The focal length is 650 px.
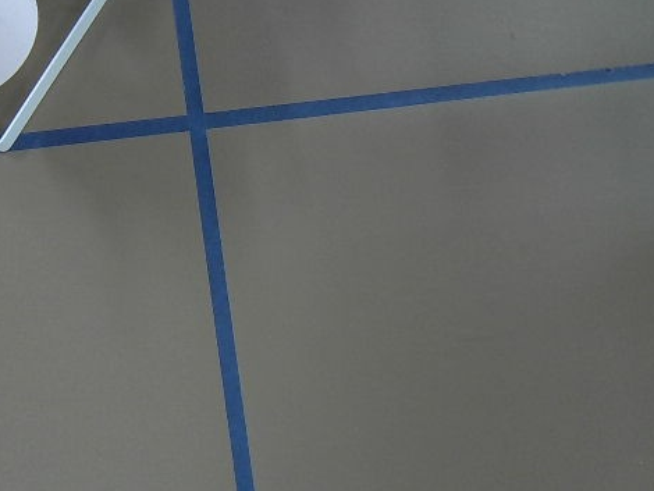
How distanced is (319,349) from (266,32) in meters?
0.20

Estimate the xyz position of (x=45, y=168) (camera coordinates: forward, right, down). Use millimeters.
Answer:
(371, -164, -45)

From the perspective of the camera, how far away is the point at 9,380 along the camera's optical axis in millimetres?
358

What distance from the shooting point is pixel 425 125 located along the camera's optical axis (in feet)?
1.32

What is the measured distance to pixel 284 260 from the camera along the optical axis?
1.264 ft

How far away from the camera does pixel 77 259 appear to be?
36.9 cm

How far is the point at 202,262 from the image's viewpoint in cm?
37.9

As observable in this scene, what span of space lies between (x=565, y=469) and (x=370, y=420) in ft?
0.40

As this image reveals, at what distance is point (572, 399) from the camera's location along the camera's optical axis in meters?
0.40

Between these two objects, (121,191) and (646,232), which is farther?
(646,232)

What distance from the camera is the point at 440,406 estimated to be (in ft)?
1.28

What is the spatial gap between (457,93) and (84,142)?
22.9 cm

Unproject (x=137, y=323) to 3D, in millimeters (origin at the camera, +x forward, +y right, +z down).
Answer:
(370, -110, 45)

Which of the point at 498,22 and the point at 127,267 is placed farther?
the point at 498,22

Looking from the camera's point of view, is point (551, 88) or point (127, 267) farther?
point (551, 88)

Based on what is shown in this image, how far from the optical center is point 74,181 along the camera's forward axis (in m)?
0.37

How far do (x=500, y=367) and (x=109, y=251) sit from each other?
24.3 cm

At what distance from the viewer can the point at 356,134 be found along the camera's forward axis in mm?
398

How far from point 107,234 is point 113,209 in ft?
0.05

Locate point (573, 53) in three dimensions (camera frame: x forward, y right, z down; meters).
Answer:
(0.421, 0.159, -0.124)

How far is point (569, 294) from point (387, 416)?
13.6cm
